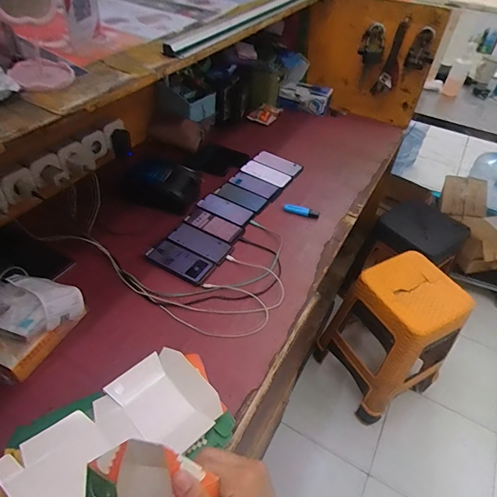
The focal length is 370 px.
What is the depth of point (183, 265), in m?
0.91
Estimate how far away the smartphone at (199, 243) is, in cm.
97.4
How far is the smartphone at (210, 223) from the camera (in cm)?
102.5
